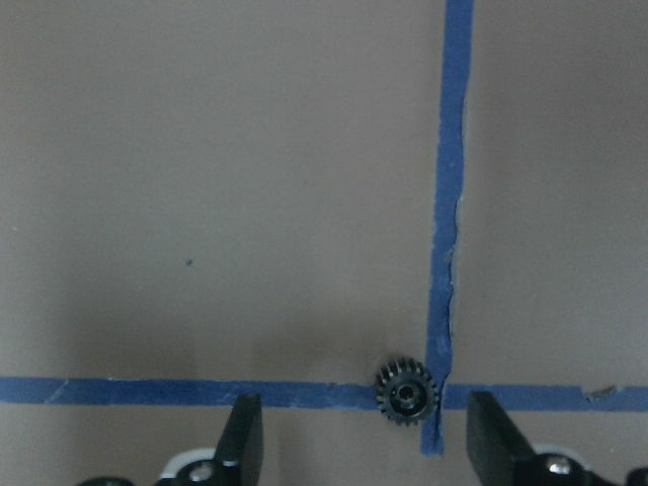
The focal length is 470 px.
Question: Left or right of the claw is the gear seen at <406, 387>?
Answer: right

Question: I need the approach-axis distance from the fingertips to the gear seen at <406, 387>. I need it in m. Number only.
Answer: 0.011

